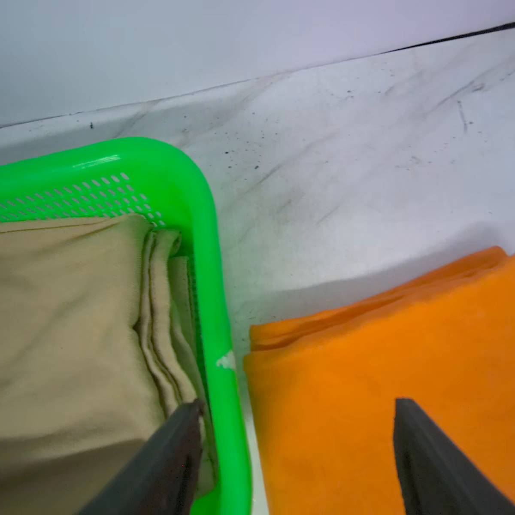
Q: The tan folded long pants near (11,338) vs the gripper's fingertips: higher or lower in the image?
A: higher
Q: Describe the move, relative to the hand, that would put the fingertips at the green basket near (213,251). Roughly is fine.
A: left 5cm, up 1cm, forward 11cm
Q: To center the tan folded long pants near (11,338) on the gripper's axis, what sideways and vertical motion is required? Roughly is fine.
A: left 23cm, down 7cm
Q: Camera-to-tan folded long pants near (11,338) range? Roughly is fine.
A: 23cm
